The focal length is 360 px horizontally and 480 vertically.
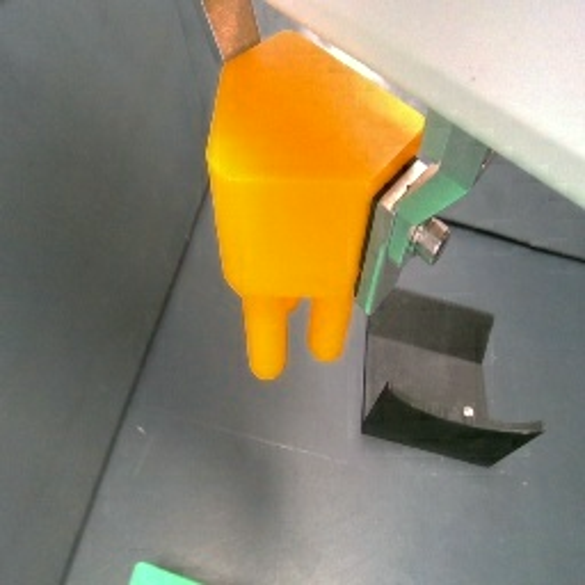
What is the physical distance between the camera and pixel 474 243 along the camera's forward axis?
1.456 ft

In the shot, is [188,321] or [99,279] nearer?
[99,279]

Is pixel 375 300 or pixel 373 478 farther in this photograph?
pixel 373 478

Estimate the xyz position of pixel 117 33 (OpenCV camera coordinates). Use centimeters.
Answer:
(-16.6, -19.5, 35.1)

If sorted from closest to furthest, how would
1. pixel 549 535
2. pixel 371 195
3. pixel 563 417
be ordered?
pixel 371 195 → pixel 549 535 → pixel 563 417

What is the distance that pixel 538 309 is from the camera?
408 millimetres

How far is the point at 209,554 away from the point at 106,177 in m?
0.256

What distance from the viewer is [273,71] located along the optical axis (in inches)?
5.28

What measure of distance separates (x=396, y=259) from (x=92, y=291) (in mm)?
265

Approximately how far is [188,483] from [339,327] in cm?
18.8

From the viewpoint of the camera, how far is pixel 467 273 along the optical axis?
42.1 cm

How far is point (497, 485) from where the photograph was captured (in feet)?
1.039

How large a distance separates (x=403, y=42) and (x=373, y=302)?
0.264 feet

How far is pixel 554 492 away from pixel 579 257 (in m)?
0.245

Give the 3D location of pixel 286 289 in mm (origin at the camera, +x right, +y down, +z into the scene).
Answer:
(0, -2, 142)

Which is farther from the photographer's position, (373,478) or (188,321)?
(188,321)

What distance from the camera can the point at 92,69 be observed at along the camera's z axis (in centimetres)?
32.2

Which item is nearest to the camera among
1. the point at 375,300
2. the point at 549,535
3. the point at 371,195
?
the point at 371,195

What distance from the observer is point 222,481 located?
29.6 cm

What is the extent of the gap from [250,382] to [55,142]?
0.729 feet

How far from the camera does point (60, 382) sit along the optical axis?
0.884 ft

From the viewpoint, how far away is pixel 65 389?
272 mm

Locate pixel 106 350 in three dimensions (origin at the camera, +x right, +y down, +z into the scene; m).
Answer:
(-0.152, 0.035, 0.301)
